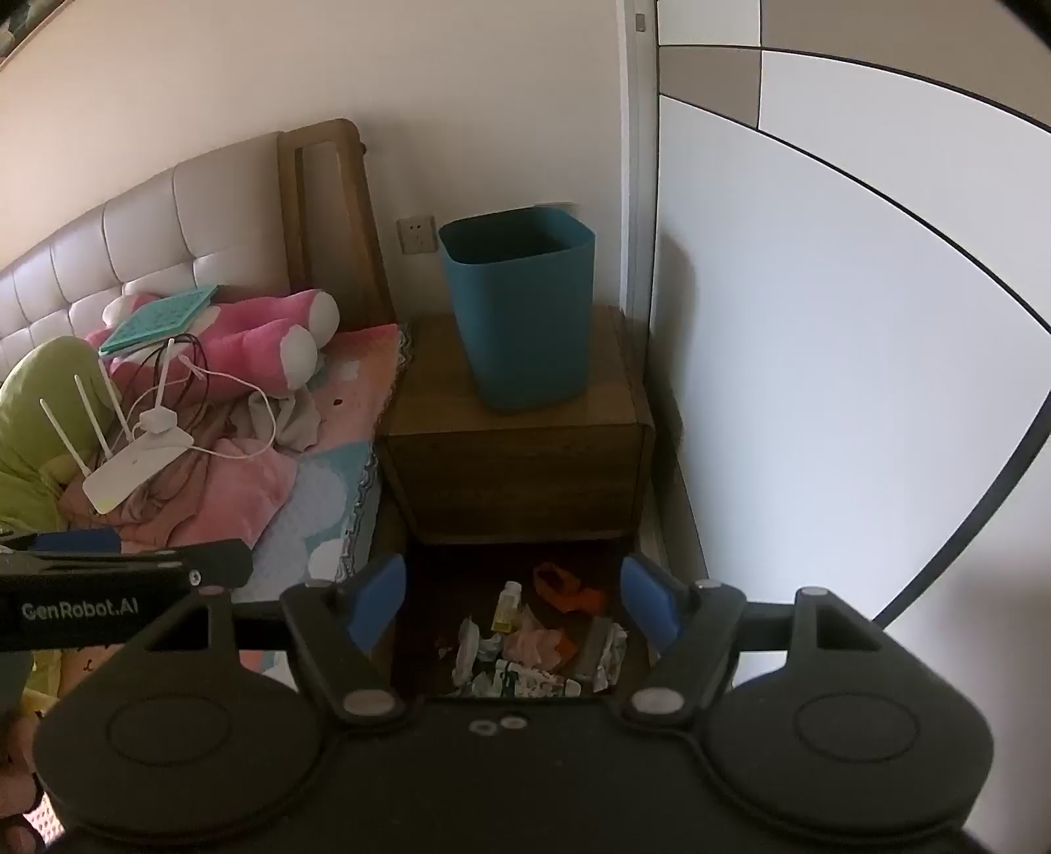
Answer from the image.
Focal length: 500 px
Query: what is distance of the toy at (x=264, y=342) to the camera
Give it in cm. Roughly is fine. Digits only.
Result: 69
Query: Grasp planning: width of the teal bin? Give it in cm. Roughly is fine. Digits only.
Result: 20
